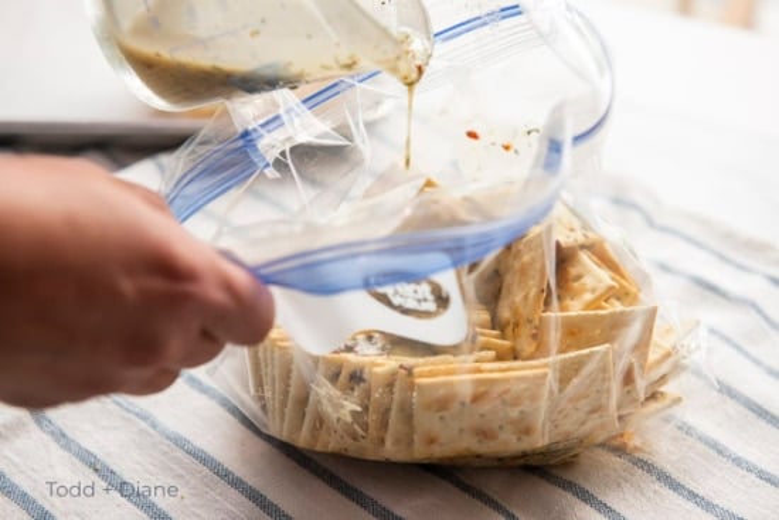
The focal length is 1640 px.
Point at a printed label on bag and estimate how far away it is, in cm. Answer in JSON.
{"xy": [376, 316], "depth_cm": 57.5}
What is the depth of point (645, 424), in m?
0.65
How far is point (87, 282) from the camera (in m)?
0.48
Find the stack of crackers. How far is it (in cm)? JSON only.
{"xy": [499, 380], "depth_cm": 59.5}
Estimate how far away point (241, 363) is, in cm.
63.8
